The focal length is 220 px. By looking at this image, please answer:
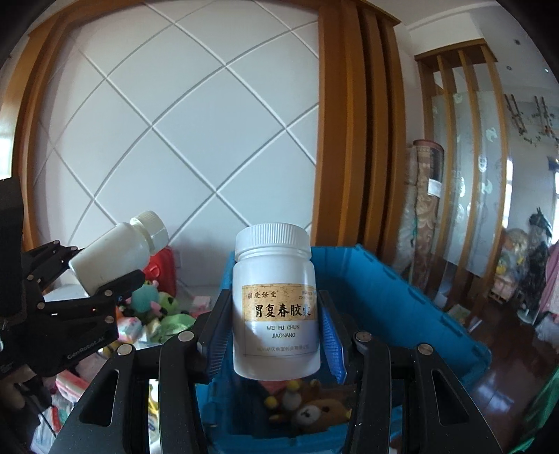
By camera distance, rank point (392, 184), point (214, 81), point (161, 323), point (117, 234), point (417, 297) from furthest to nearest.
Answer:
point (392, 184) > point (214, 81) > point (161, 323) > point (417, 297) > point (117, 234)

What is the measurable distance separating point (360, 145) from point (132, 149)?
39.21 inches

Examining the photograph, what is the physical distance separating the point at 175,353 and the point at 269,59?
1114 mm

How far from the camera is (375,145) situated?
0.86 meters

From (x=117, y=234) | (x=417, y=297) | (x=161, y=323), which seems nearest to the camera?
(x=117, y=234)

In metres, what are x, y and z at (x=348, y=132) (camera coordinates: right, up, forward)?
(0.323, 0.471, 0.834)

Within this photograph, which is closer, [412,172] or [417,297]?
[417,297]

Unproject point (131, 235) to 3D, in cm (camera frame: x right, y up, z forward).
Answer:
(-12.8, 0.2, 16.2)

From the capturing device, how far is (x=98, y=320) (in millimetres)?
103

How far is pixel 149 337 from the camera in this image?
452 mm

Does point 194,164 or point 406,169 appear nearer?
point 194,164

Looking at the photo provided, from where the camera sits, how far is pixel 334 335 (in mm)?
80

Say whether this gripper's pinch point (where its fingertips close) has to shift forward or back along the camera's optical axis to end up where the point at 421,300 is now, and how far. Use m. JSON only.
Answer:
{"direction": "forward", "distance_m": 0.222}

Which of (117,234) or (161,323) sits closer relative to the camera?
(117,234)

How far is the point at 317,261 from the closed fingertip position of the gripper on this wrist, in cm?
57.3

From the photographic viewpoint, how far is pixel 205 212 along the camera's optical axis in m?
0.89

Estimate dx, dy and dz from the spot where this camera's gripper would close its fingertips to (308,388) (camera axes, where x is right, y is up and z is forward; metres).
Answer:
(0.070, -0.285, 0.250)

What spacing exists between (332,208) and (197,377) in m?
0.93

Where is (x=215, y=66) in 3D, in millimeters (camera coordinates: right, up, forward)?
(-266, 761, 704)

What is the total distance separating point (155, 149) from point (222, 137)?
0.29 m

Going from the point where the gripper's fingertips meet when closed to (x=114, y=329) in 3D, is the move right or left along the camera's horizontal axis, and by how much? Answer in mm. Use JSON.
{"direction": "left", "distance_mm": 110}

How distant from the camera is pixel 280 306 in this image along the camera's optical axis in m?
0.09

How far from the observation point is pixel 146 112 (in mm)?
686

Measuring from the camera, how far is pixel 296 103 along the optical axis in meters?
0.85

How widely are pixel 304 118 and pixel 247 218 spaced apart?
21.23 inches

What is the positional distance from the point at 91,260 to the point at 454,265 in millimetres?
1654

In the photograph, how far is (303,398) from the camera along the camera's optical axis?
0.36 m
